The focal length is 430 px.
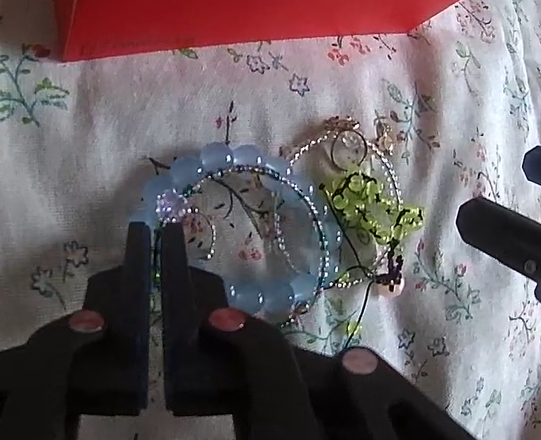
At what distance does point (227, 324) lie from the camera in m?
0.083

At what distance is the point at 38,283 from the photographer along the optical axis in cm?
11.0

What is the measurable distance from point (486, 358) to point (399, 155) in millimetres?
125

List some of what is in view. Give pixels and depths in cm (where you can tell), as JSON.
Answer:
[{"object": "gold chain", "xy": [341, 139]}, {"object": "blue bead bracelet", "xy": [260, 291]}, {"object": "red box", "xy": [241, 5], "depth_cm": 11.9}]

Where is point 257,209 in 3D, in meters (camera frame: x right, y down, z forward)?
(-0.004, -0.004, 0.150)

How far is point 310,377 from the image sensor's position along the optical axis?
7.9cm

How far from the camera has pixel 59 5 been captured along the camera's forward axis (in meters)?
0.105

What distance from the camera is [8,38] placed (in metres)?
0.106

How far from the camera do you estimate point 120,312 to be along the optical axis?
84mm

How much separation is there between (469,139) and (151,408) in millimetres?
194

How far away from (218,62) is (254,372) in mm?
111

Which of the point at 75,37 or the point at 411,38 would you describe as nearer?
the point at 75,37

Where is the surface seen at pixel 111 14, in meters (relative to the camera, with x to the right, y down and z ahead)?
(-0.041, -0.054, 0.098)

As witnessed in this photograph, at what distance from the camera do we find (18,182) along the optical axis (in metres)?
0.107

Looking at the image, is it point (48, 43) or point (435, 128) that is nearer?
point (48, 43)

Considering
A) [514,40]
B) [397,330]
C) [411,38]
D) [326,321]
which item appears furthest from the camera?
[514,40]

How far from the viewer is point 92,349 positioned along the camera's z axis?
2.90 inches

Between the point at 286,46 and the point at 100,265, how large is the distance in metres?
0.108
